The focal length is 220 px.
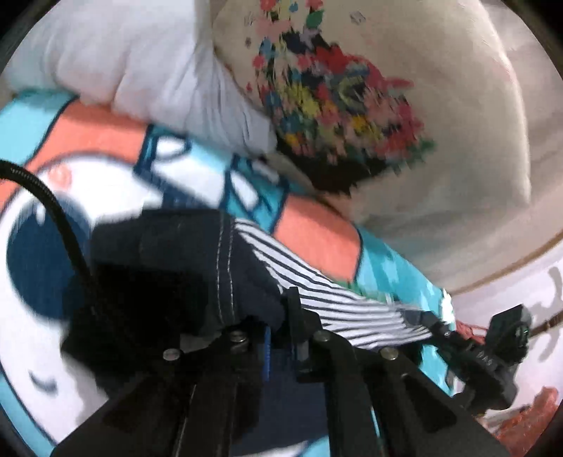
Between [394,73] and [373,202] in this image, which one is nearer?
[394,73]

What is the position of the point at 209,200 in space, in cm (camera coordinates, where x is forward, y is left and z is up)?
(18.0, 6.2, 3.0)

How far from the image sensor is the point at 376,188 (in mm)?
196

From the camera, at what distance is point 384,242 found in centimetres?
37.0

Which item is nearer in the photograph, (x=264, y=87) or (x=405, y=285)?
(x=264, y=87)

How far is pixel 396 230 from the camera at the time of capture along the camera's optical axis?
0.342 meters

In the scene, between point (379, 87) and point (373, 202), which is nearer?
point (379, 87)

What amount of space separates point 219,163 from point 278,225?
3.37 inches

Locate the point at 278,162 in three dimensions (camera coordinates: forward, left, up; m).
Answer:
(0.226, 0.002, 0.079)

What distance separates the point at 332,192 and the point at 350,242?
81 millimetres

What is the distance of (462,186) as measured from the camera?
158 millimetres

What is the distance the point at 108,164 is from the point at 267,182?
0.163m

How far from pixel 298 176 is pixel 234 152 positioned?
74 millimetres

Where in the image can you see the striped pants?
[337,299]

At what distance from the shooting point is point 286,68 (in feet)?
0.400

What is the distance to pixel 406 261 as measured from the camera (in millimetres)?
378

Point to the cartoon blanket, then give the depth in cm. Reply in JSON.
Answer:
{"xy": [316, 242], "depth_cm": 23.5}

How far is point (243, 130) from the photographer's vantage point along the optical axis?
0.186 metres

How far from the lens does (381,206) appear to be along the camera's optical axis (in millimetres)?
235
